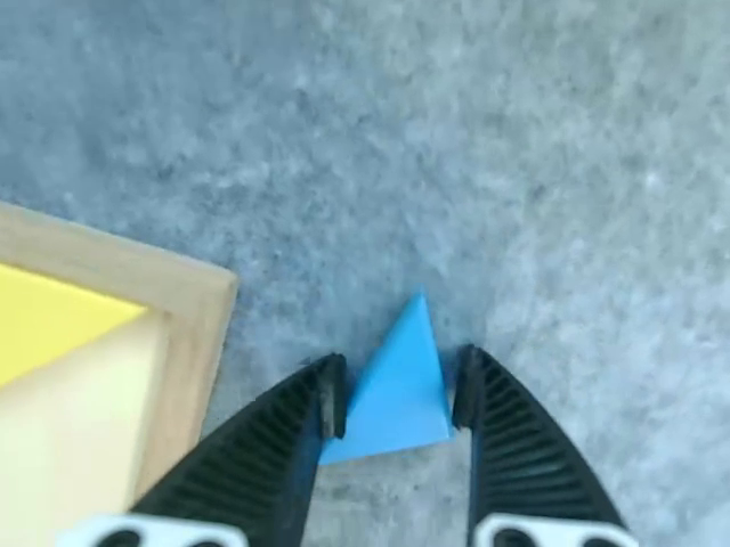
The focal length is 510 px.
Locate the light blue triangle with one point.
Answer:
[394,413]

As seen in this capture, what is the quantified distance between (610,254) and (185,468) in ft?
0.31

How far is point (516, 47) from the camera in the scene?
0.10 m

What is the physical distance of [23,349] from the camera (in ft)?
0.36

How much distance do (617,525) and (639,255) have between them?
0.194ft

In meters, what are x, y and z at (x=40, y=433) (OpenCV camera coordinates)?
(-0.082, 0.039, 0.125)

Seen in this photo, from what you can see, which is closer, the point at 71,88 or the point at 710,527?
the point at 71,88

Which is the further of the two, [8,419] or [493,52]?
[8,419]

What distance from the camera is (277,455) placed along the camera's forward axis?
0.09 m

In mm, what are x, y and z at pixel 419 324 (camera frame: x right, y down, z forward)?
(9, 11, 111)

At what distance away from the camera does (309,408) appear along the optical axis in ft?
0.33

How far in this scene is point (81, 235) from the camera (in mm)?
104

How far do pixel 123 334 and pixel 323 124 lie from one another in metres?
0.07

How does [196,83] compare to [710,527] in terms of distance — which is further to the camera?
[710,527]

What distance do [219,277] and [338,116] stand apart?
0.04m

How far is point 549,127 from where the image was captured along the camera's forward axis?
10.6cm

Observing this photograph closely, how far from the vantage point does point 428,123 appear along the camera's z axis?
106 mm

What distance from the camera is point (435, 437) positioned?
11.5 centimetres
